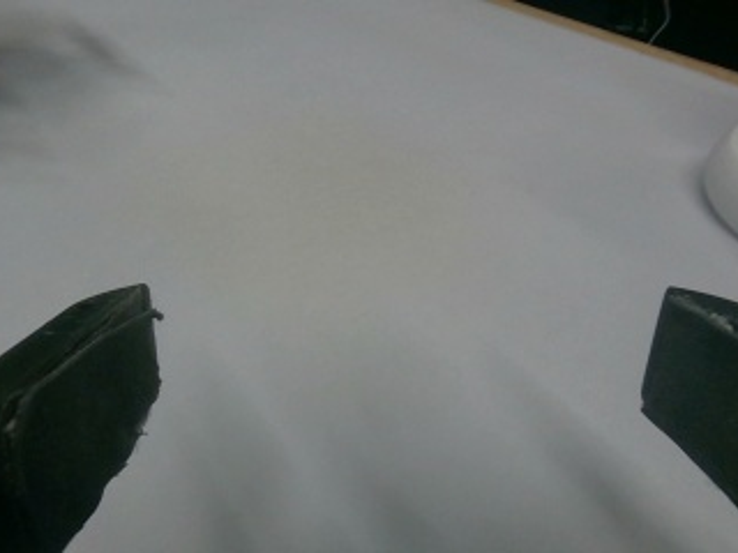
Depth comparison between the surface at (8, 104) and the surface at (330, 185): which is farther?

surface at (8, 104)

Tell me how far it is between the surface at (559, 97) and the surface at (330, 185). Report lengths in centimeters. Digits only.

19.2

Which lies at a shorter distance from the camera: the surface at (107, 270) or the surface at (559, 97)?

surface at (107, 270)

If I'm looking through this camera, how far away is the surface at (365, 44)? Report lengths in centimeters. Digits only.

39.6

What's the distance from my viewpoint to the surface at (552, 84)? Report lengths in centimeters. Digits only.

36.2

Find the depth of the surface at (603, 337). Report lengths in centimeters. Digits only.

18.9

